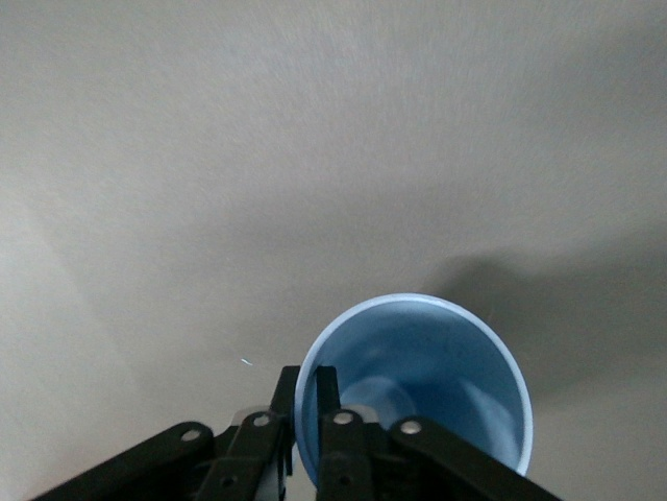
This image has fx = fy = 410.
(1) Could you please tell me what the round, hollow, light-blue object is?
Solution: A cup
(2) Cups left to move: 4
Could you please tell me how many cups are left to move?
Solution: 4 cups
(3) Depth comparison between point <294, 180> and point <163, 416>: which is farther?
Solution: point <163, 416>
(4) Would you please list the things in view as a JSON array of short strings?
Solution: ["cup", "gripper", "plain grey surface"]
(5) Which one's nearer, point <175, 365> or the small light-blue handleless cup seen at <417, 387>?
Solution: small light-blue handleless cup seen at <417, 387>
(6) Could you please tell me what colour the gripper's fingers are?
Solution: Black
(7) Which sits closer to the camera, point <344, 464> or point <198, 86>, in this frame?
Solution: point <344, 464>
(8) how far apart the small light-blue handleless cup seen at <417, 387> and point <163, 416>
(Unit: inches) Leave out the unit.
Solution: 10.6
